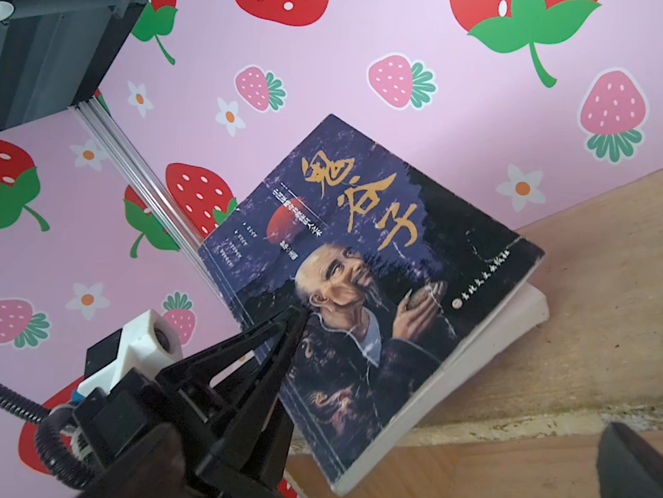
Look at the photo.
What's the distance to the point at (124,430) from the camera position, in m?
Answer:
0.208
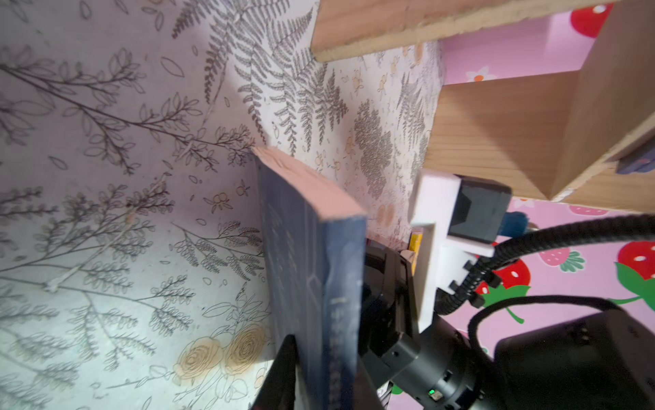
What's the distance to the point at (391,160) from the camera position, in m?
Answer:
0.338
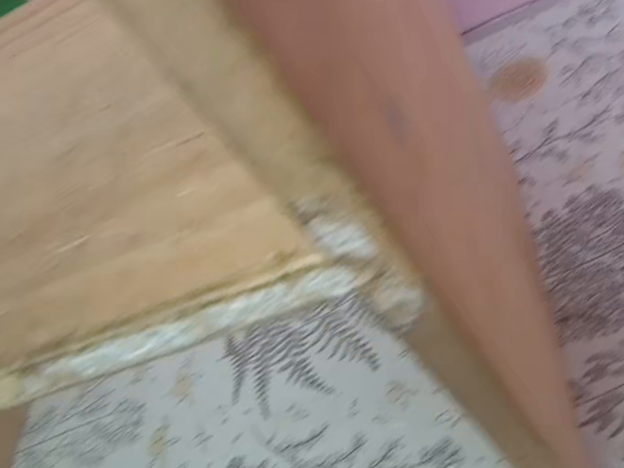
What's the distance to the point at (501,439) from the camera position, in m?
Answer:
0.193
